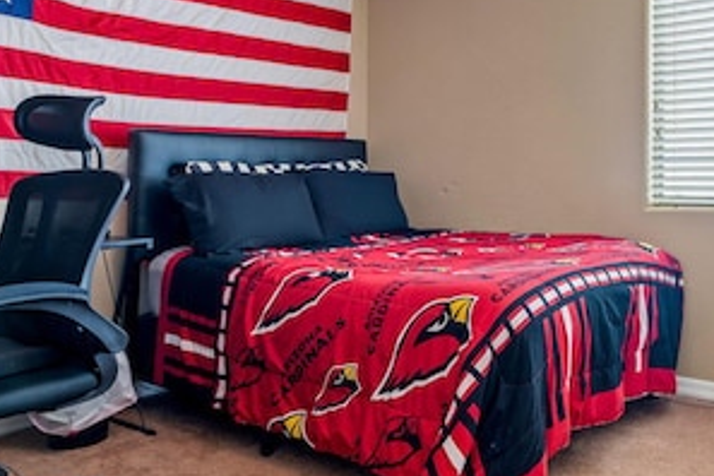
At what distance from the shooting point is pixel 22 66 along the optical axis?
331 centimetres

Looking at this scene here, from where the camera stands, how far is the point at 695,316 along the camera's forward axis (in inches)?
124

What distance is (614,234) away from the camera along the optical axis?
346cm

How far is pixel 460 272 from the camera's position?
254 centimetres

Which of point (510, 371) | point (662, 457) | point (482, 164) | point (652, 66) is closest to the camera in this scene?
point (510, 371)

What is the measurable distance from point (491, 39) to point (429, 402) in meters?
2.32

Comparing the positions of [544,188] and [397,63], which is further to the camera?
[397,63]

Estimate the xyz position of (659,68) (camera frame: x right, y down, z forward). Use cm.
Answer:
(140, -78, 325)

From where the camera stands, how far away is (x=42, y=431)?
3.19 m

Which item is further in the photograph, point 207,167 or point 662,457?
point 207,167

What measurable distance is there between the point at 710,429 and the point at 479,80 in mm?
2123

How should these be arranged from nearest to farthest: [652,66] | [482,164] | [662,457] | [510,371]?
[510,371]
[662,457]
[652,66]
[482,164]

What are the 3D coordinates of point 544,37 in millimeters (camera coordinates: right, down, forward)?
(959, -1028, 3670)

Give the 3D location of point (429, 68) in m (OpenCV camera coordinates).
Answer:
(0.42, -0.97, 4.24)

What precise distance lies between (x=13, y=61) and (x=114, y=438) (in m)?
1.54

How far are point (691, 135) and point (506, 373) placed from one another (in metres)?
1.74

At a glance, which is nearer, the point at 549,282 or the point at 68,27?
the point at 549,282

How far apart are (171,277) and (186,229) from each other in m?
0.39

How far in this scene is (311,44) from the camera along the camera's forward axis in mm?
4273

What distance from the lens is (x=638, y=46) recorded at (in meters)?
3.30

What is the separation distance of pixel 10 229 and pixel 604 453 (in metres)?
2.07

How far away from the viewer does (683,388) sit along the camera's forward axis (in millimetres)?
3213

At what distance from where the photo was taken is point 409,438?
2.31m
